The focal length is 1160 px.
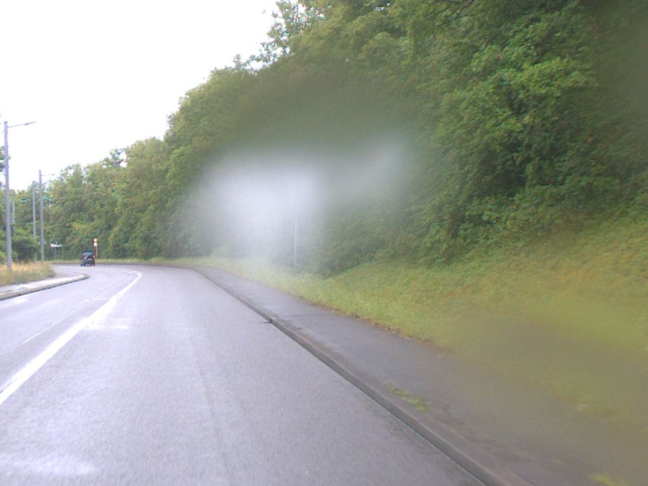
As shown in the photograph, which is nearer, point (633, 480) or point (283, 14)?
point (633, 480)

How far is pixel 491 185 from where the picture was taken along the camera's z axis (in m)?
28.3

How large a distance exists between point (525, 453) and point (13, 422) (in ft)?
14.6

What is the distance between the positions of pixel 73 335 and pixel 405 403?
11024mm

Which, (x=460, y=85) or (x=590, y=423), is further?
(x=460, y=85)

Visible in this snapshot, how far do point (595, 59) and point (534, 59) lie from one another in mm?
2849

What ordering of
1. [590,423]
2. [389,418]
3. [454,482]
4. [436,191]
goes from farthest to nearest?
[436,191], [389,418], [590,423], [454,482]

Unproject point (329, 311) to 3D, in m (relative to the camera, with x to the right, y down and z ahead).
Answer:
(0.09, 1.29, 23.15)

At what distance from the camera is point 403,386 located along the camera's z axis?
1147cm

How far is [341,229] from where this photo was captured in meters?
42.4

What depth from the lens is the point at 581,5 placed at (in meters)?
27.5

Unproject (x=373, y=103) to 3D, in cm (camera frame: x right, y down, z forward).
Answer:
(157, -430, 3792)

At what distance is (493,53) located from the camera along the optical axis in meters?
23.1

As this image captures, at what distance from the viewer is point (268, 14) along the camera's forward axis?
64.1 meters

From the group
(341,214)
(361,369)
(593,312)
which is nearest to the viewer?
(361,369)

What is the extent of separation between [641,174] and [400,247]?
35.7ft

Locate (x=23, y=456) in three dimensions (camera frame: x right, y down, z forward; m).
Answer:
(-2.17, 1.48, 8.22)

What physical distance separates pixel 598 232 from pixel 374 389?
12.5 meters

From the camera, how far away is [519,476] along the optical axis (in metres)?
7.30

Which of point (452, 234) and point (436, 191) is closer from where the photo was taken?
point (452, 234)

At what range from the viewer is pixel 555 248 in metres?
24.2

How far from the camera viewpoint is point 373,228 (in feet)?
131

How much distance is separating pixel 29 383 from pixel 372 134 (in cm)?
2618
